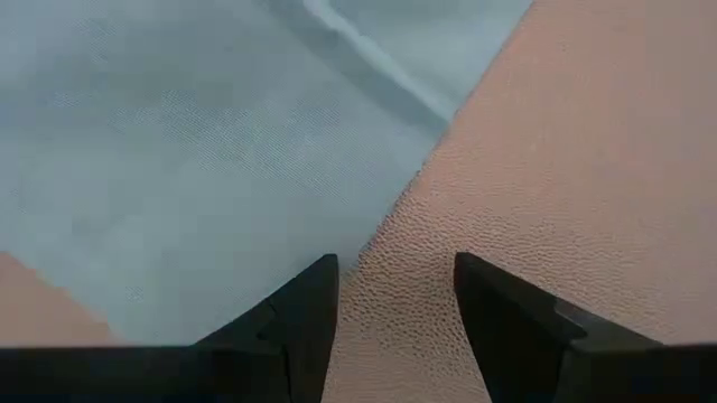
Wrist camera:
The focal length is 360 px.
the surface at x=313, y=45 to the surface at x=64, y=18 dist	3.4 inches
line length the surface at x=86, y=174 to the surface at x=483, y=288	5.0 inches
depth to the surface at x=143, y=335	4.5 inches
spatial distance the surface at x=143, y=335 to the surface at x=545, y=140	5.8 inches
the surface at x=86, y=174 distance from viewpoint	4.6 inches
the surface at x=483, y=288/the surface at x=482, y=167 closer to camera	the surface at x=483, y=288
